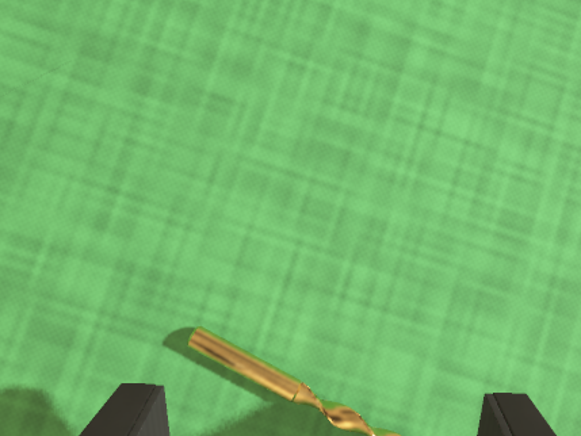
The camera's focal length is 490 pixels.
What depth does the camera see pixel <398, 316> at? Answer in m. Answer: I'd estimate 0.128 meters.
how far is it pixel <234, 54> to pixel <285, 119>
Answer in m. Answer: Somewhere around 0.022 meters.
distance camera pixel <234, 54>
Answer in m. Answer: 0.138 meters or so.
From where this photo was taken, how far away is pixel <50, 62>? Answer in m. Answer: Approximately 0.138 meters.
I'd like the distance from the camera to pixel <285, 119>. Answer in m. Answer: Roughly 0.135 meters from the viewpoint.
